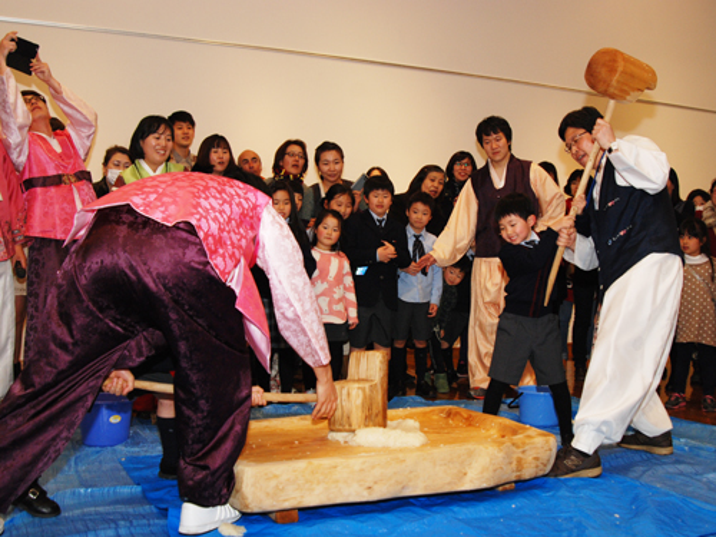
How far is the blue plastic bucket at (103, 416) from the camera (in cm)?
295.1
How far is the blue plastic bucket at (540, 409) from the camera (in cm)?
356.7
